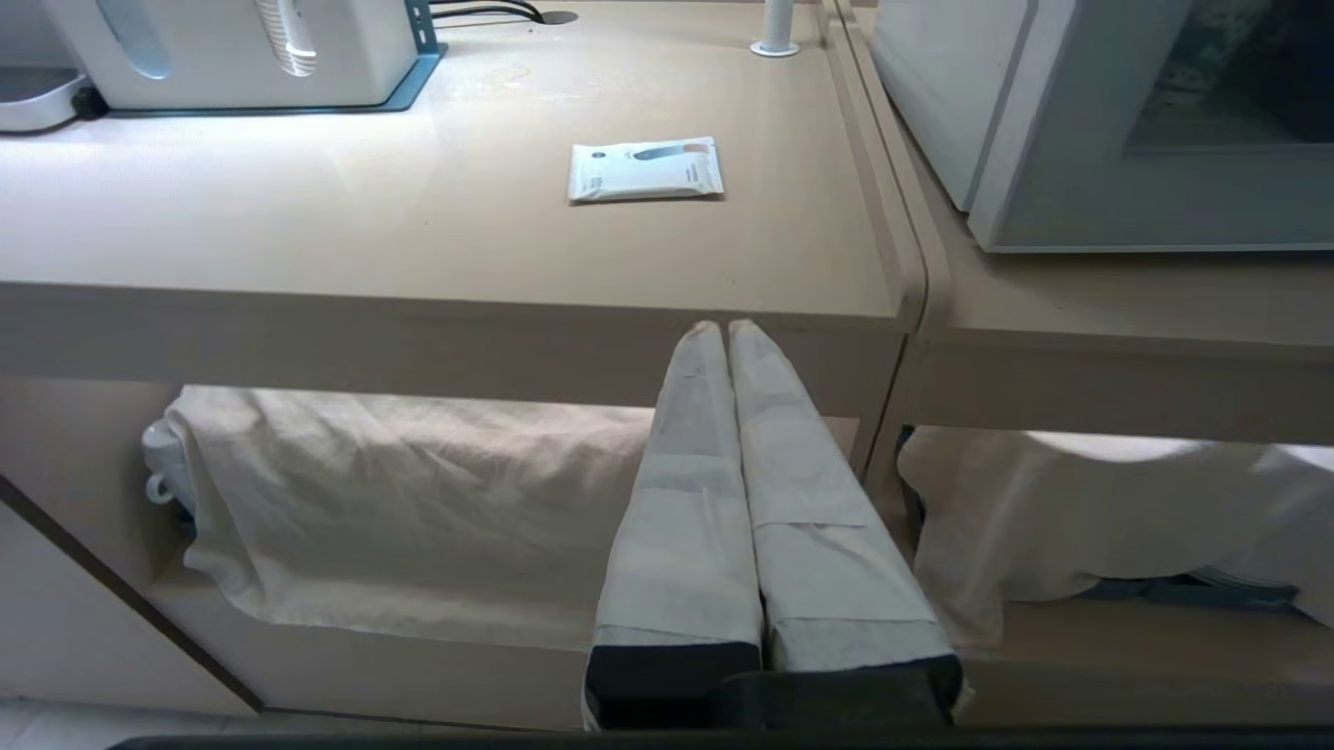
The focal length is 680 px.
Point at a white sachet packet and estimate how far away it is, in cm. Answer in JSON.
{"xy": [664, 168], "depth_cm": 56.3}
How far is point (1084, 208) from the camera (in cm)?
43.7
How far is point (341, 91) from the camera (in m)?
0.67
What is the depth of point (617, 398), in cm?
50.1
